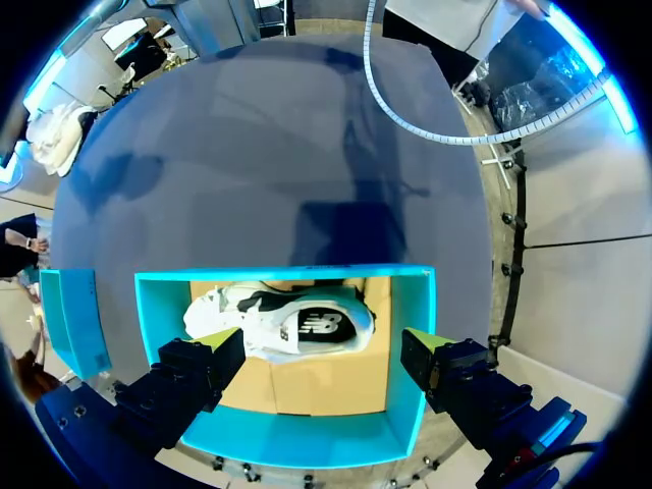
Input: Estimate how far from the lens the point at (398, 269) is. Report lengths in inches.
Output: approximately 8.2 in
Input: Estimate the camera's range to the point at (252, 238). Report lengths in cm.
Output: approximately 34.8 cm
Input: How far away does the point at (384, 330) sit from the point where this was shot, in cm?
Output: approximately 33.8 cm
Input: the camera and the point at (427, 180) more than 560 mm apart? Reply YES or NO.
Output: NO
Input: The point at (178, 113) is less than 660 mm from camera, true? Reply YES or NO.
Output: YES
